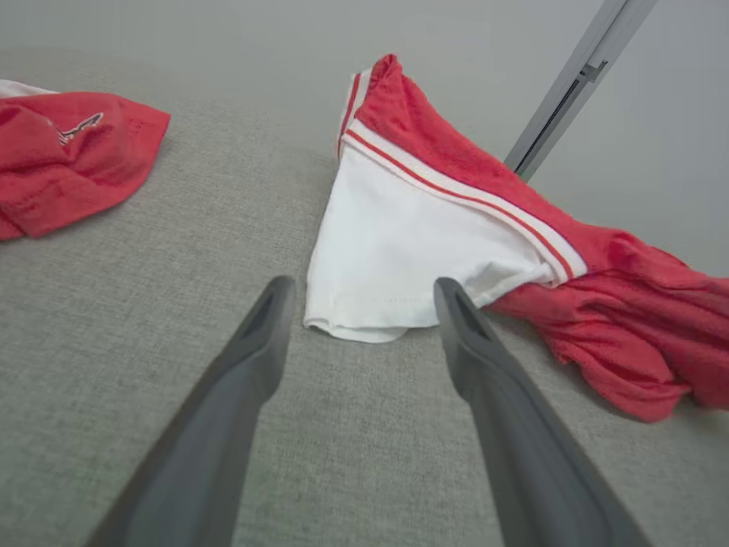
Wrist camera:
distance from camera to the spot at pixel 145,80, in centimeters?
About 31.1cm.
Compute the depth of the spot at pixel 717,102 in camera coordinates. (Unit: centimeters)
About 56.9cm.
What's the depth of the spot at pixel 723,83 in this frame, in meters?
About 0.550m.
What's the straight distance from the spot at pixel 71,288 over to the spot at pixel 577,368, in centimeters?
About 24.7cm.
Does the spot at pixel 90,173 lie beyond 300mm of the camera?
Nope.
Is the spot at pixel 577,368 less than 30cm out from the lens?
Yep.
